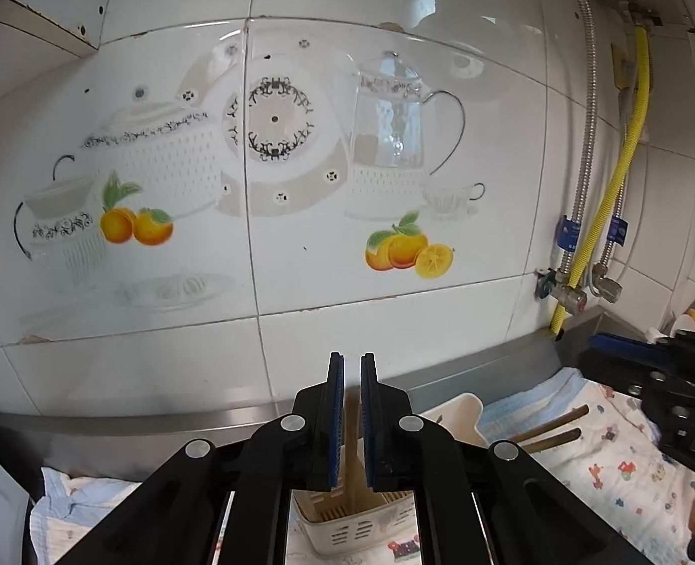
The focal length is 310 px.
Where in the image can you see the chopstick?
[353,441]

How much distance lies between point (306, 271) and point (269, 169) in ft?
0.30

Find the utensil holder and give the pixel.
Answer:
[350,526]

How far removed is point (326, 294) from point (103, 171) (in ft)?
0.73

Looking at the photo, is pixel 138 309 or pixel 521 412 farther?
pixel 521 412

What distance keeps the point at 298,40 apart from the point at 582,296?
16.81 inches

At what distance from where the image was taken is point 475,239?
312mm

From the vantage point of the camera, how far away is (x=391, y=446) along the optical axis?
0.238ft

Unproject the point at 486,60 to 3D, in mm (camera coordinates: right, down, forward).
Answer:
(137, -223, 227)

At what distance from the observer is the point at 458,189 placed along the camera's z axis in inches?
10.98

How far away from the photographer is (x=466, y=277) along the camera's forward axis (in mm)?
330

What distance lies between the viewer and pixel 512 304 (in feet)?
1.25

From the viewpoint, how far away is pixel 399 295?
12.20 inches

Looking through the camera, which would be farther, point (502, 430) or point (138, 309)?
point (502, 430)

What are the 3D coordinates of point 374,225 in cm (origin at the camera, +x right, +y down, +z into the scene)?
(2.4, -4.9, 26.7)

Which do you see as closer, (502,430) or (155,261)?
(155,261)

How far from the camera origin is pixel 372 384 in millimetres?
97

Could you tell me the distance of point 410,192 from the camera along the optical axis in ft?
0.87

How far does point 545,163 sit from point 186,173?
382 millimetres
